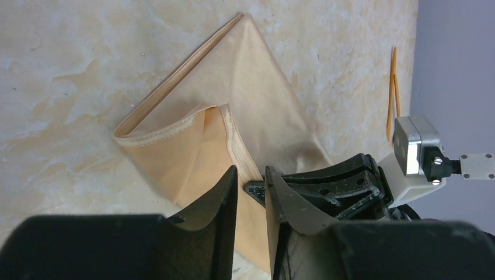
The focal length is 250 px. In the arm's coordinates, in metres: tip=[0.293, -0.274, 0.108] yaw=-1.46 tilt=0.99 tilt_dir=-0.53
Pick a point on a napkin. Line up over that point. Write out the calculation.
Napkin: at (244, 105)
Where the gripper would land: (193, 156)
Offset right in the picture ≈ 0.070 m
Offset up in the picture ≈ 0.040 m
Picture right, in the arm's axes = (cos(yaw), sin(yaw)) = (cos(-1.46), sin(-1.46)) = (0.111, -0.994)
Picture up, in the arm's axes = (-sin(yaw), cos(yaw)) = (0.994, 0.111)
Move = offset right * picture right + offset up * picture up = 0.070 * (0.111, -0.994) + 0.040 * (0.994, 0.111) = (0.048, -0.065) m
New position = tip + move = (0.293, -0.274) + (0.048, -0.065) = (0.341, -0.339) m
Length of the move = sqrt(0.048^2 + (-0.065)^2) = 0.081 m
Lined up before moving (within 0.02 m)? 0.081 >= 0.02, so no
